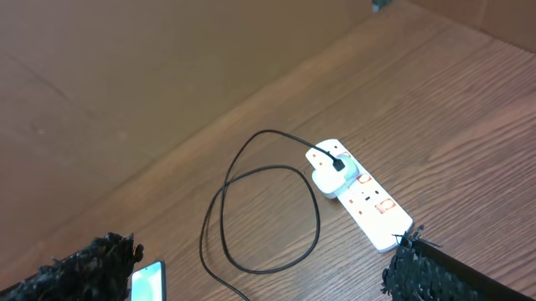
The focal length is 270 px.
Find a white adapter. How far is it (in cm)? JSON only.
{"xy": [348, 184], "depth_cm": 43.1}
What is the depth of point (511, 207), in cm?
36.0
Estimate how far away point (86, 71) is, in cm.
50.9
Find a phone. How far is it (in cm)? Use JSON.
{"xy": [147, 285], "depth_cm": 51.4}
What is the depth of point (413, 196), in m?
0.416
